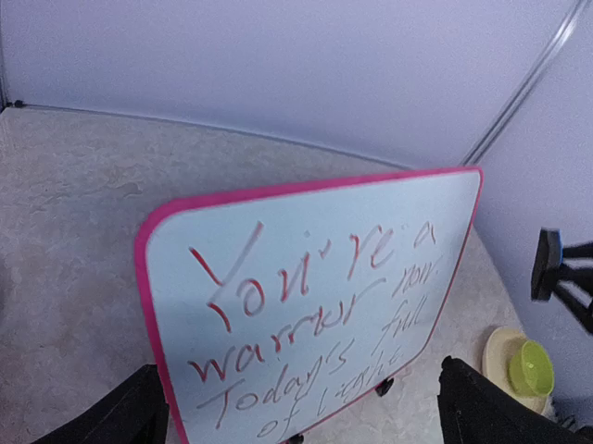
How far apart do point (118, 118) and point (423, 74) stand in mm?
645

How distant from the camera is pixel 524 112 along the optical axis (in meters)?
0.687

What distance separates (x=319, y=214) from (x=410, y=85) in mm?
601

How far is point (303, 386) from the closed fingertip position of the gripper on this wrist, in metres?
0.190

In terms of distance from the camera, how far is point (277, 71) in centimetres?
58.8

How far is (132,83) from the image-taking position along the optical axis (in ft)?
1.752

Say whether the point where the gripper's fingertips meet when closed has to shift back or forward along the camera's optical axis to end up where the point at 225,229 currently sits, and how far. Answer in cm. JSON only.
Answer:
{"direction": "forward", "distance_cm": 6.5}

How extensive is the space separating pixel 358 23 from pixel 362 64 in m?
0.091

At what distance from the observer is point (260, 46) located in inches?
21.25

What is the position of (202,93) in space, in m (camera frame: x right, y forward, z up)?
(-0.186, 0.591, 0.253)

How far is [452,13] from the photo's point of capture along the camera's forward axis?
52.4 cm

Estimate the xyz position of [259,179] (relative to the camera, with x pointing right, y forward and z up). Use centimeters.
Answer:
(-6.6, 57.2, 7.5)

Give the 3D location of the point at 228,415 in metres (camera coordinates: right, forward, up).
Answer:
(-0.052, 0.215, -0.147)

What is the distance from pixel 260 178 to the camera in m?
0.576

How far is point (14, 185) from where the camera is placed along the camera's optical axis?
0.369m

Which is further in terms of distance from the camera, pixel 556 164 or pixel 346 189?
pixel 556 164

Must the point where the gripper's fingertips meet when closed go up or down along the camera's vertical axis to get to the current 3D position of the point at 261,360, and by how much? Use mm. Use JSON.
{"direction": "down", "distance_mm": 45}

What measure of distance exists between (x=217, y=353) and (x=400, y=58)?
2.130ft

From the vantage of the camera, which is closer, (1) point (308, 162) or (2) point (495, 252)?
(1) point (308, 162)

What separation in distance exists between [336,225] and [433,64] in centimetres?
60.6

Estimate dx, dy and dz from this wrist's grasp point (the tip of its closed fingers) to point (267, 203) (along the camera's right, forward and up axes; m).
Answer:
(-0.017, 0.074, 0.060)

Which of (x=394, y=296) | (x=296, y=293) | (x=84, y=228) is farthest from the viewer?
(x=84, y=228)

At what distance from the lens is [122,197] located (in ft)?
1.441

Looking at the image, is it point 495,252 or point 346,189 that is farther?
point 495,252

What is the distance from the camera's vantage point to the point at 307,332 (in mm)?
231

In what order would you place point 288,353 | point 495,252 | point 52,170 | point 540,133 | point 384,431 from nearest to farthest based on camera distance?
point 288,353 < point 384,431 < point 52,170 < point 540,133 < point 495,252

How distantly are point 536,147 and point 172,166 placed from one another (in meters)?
0.827
